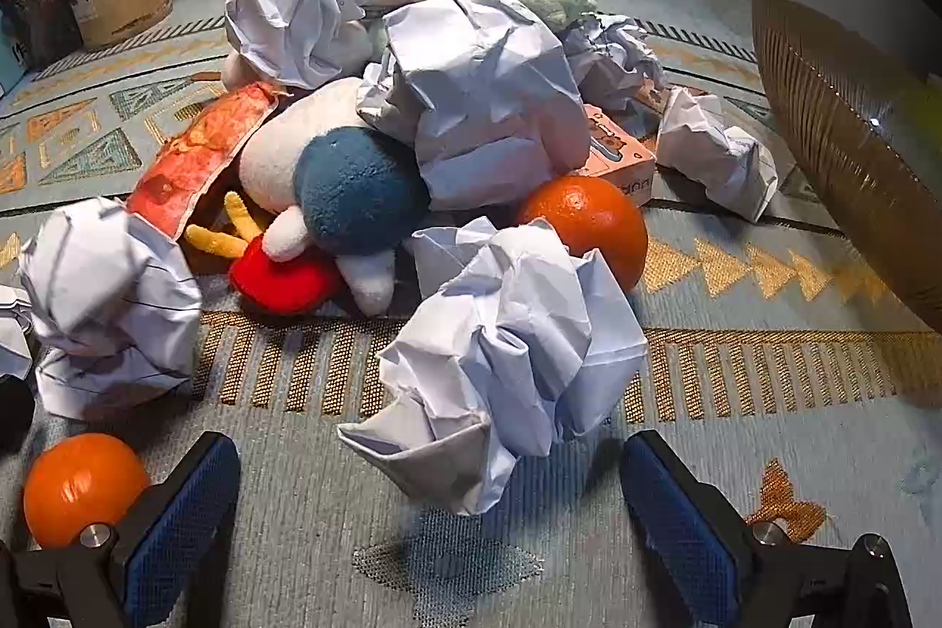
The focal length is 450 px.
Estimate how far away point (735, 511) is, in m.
0.067
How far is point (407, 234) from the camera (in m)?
0.119
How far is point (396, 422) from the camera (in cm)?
7.4
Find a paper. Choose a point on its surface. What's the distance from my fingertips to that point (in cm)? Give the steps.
Where the fingertips would meet: at (431, 428), depth ≈ 12.9 cm
Paper: at (522, 347), depth ≈ 7.8 cm
Forward = object depth − fingertip depth = 7.8 − 12.9 = -5.1 cm
Right of the fingertips ≈ 1.5 cm
Down from the fingertips ≈ -2.9 cm
Distance = √(forward² + right² + down²) = √((-5.1)² + 1.5² + (-2.9)²) = 6.1 cm
